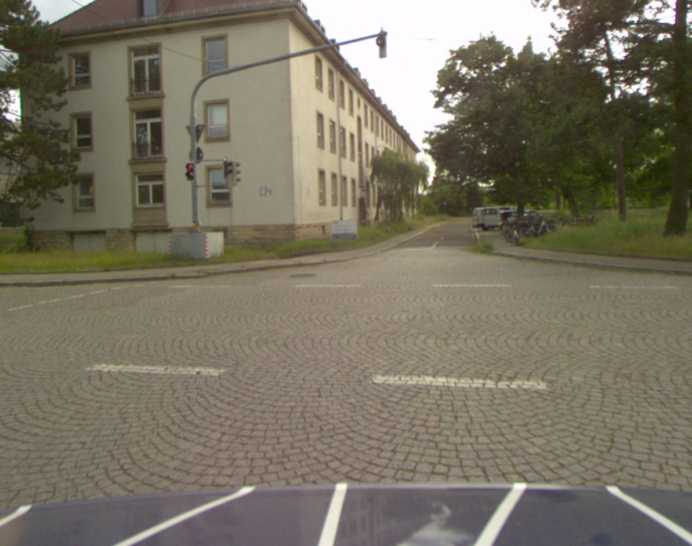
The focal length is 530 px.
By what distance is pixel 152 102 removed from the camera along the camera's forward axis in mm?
27855

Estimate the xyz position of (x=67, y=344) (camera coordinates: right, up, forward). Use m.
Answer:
(-3.81, -0.95, 7.31)

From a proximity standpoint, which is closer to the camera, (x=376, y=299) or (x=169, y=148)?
(x=376, y=299)

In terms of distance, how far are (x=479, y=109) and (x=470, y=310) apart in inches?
966

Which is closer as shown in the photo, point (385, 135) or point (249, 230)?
point (249, 230)

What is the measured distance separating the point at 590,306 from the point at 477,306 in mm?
1866

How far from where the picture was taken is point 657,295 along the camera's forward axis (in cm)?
999

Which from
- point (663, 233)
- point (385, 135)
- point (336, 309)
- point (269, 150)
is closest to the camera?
point (336, 309)

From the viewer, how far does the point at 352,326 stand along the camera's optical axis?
793 centimetres

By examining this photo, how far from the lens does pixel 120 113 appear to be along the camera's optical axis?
28426mm

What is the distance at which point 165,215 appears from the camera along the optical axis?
93.7 feet

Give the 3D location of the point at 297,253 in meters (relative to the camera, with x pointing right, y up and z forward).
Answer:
(-2.19, 0.92, 23.58)

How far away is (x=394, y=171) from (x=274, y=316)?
36.8 m

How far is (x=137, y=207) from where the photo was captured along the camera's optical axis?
28.9 meters

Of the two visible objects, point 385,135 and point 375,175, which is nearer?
point 375,175

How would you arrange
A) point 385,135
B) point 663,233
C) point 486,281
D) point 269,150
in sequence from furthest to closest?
point 385,135, point 269,150, point 663,233, point 486,281

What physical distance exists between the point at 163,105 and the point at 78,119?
5584 millimetres

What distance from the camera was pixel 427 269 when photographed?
610 inches

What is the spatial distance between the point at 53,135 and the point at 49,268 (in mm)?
13852

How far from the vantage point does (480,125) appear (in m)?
31.3

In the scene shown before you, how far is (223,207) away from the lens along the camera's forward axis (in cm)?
2767

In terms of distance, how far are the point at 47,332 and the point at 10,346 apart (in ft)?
2.64

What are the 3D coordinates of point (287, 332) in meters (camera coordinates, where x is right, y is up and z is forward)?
(-0.82, -0.82, 7.49)
